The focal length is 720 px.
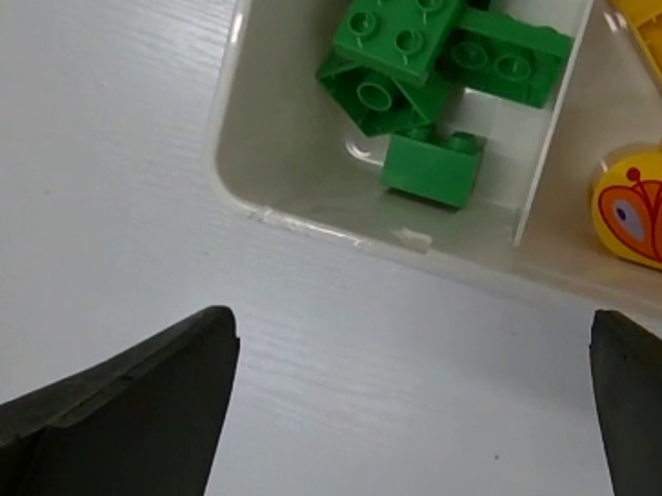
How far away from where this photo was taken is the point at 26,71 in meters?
0.328

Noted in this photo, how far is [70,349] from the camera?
0.351 metres

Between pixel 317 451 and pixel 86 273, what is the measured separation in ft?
0.431

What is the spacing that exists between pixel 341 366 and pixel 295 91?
12.8 centimetres

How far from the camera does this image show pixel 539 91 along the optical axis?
0.824 ft

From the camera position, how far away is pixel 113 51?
314 millimetres

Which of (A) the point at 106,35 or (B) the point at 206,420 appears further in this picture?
(A) the point at 106,35

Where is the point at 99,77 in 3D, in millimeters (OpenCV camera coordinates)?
(-97, -73, 318)

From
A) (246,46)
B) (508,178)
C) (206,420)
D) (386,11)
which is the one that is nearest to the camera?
(206,420)

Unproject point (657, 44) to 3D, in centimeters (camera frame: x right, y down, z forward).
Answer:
(11.2, -7.0, 23.0)

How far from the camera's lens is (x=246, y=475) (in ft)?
1.111

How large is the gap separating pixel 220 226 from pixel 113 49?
86 millimetres

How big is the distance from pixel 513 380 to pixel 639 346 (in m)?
0.187

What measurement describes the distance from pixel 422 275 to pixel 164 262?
115 mm

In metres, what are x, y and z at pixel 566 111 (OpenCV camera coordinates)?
(0.087, -0.051, 0.256)

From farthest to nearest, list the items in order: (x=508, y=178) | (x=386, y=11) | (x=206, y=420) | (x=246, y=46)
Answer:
(x=508, y=178)
(x=386, y=11)
(x=246, y=46)
(x=206, y=420)

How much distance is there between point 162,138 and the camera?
316 mm

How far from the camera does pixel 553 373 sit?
0.941ft

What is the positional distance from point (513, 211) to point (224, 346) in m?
0.157

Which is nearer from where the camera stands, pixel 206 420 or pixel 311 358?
pixel 206 420

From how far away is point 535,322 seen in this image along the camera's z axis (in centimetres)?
28.4

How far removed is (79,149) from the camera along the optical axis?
0.328 metres

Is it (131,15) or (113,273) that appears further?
(113,273)
